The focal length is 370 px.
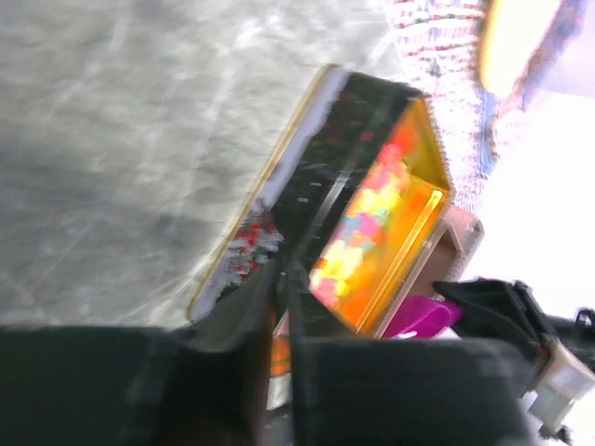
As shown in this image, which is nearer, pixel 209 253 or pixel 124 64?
pixel 124 64

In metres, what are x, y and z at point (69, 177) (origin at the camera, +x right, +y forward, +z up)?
(-0.078, 0.124, 0.016)

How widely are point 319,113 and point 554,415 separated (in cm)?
30.9

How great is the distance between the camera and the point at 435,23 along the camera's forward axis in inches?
10.28

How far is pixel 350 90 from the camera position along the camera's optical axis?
0.185 meters

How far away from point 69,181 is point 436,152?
21.6 centimetres

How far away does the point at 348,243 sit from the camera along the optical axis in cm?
30.1

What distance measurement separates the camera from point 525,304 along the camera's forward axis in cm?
38.0

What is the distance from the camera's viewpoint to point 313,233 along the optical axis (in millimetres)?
175

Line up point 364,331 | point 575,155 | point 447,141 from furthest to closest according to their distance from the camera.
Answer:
point 575,155
point 447,141
point 364,331

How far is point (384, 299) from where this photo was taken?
0.321 metres

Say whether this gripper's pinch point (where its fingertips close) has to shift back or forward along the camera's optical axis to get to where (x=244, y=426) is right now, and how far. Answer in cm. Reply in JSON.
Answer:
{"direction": "back", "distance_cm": 8.2}

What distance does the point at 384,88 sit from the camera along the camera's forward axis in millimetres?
177

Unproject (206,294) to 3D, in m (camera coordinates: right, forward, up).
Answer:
(-0.049, 0.202, -0.038)

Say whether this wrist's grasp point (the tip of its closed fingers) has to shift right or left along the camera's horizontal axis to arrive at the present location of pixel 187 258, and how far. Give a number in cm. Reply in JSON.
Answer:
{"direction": "left", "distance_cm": 4.9}

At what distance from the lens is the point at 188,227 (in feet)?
0.573

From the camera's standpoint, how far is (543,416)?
11.89 inches

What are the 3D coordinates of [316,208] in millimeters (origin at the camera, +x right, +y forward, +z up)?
(10, 178, 8)

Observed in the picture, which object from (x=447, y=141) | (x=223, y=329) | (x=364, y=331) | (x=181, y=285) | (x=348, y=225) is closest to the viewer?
(x=223, y=329)

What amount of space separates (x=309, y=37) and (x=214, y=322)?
151mm

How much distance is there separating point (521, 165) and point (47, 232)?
969 millimetres

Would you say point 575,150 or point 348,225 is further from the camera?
point 575,150

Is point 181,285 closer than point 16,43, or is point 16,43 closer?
point 16,43

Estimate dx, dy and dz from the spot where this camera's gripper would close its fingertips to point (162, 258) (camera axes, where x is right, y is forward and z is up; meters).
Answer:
(-0.057, 0.022, 0.002)

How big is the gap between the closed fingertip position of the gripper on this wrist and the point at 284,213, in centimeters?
4.3

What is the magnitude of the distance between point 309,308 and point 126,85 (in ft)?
0.321

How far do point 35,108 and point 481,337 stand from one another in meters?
0.432
